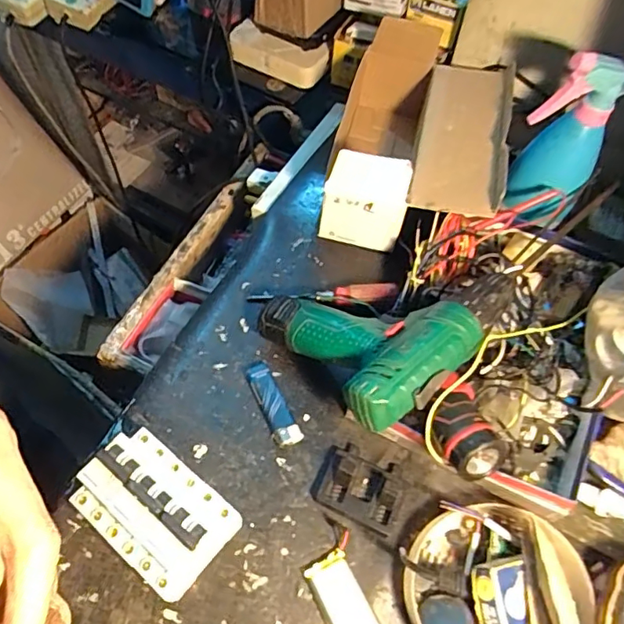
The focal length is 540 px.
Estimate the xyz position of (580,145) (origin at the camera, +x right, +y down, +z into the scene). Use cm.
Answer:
(26.8, -16.6, 54.9)

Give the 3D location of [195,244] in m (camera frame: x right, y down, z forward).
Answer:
(-0.151, -0.087, 0.689)

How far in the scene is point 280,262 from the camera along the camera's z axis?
58.6cm

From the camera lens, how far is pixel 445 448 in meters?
0.409

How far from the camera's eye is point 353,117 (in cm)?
71.5

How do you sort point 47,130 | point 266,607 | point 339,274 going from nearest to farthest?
1. point 266,607
2. point 339,274
3. point 47,130

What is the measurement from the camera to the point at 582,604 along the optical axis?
0.410 metres

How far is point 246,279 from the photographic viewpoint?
1.888 feet

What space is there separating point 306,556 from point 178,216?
94.1 centimetres

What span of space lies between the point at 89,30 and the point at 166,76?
13.9 centimetres

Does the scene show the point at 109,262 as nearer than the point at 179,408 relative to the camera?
No

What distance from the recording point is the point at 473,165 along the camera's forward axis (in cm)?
56.6

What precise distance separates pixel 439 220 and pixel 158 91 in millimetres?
727

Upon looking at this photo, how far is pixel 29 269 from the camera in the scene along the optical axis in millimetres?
1122

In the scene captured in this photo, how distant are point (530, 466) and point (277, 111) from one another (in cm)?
52.7

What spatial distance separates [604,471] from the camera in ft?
1.537

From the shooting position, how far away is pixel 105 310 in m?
1.216

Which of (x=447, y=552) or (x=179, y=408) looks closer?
(x=447, y=552)

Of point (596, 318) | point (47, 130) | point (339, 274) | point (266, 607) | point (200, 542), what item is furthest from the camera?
point (47, 130)

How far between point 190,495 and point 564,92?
0.482 metres

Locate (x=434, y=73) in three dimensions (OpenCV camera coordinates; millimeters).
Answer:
(143, -279, 636)

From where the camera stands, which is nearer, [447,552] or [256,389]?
[447,552]

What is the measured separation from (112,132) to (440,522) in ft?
3.755
